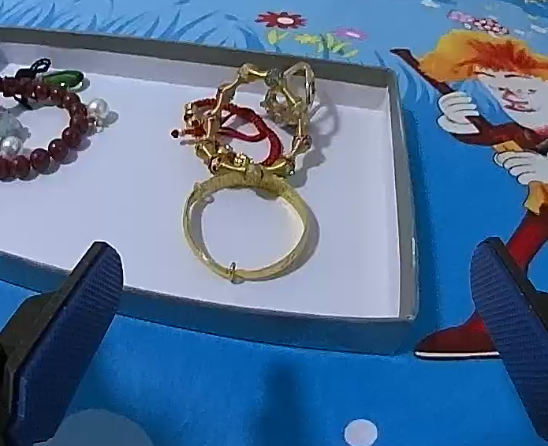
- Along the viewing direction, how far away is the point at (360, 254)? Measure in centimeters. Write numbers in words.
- twenty-three centimetres
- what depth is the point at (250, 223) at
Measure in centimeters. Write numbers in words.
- twenty-four centimetres
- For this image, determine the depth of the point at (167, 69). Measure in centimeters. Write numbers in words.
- thirty centimetres
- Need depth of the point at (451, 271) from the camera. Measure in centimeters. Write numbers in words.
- twenty-three centimetres
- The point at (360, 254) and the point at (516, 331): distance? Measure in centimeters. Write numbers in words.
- fourteen centimetres
